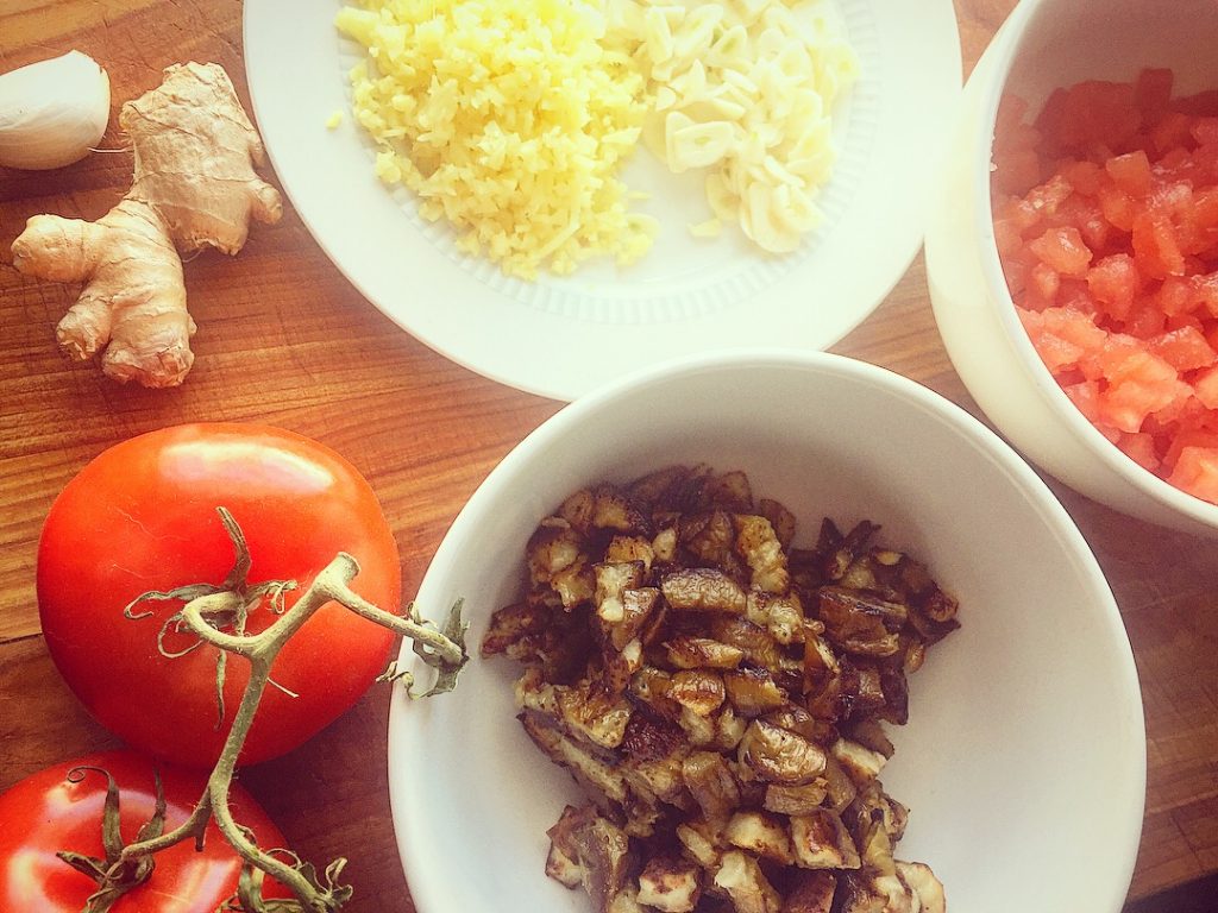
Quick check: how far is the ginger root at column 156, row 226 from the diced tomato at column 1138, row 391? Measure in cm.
Roughly 21.7 centimeters.

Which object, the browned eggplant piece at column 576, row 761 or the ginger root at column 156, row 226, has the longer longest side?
Looks like the ginger root.

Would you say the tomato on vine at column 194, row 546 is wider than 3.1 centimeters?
yes

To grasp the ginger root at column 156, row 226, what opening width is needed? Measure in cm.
I'd estimate 4.5 centimeters.

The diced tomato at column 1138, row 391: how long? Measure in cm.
Around 1.9 centimeters, longest side.

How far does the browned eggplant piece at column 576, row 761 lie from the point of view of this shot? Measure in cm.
It's about 34.2 centimeters away.

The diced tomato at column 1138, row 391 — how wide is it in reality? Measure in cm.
Somewhere near 1.2 centimeters.

